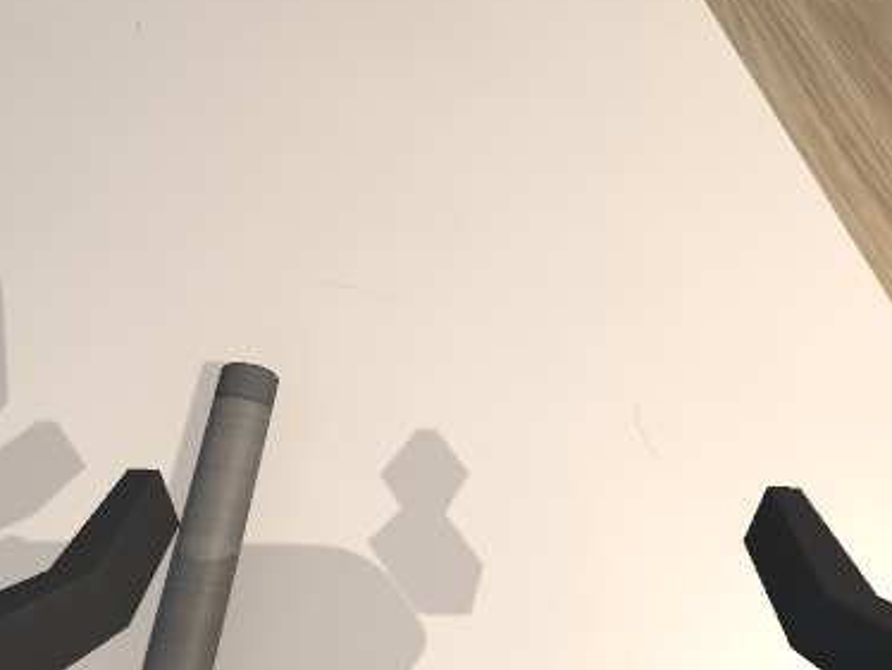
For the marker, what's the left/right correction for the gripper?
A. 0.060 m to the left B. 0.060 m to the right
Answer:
A
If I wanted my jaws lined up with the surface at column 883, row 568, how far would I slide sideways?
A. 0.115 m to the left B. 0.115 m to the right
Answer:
B
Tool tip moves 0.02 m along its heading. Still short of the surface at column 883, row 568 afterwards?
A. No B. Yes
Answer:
B
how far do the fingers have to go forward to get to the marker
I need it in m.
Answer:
0.019 m.
